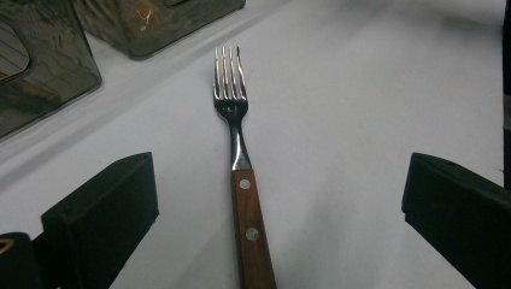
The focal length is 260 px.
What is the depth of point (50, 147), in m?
0.149
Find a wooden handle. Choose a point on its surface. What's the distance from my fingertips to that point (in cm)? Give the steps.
Where the fingertips would meet: pixel (277, 161), depth ≈ 11.4 cm
Wooden handle: pixel (254, 260), depth ≈ 11.4 cm
Forward = object depth − fingertip depth = 11.4 − 11.4 = 0.0 cm
Right of the fingertips ≈ -1.0 cm
Down from the fingertips ≈ 4.3 cm
Distance = √(forward² + right² + down²) = √(0.0² + (-1.0)² + 4.3²) = 4.4 cm
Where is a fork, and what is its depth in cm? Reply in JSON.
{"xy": [231, 101], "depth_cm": 18.7}
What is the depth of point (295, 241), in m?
0.132
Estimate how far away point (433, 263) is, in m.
0.132
